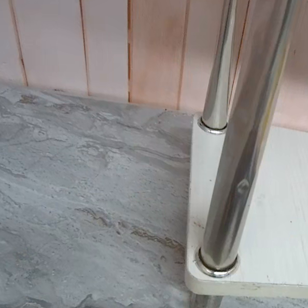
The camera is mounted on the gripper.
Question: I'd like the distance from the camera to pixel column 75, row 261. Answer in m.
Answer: The camera is 0.314 m from pixel column 75, row 261.

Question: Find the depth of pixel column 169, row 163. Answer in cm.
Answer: I'd say 41.7 cm.

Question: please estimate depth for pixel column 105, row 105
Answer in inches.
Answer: 19.5 in.

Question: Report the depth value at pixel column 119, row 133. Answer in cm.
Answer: That's 45.1 cm.

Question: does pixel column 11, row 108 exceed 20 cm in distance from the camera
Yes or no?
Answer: yes

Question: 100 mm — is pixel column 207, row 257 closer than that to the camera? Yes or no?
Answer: no

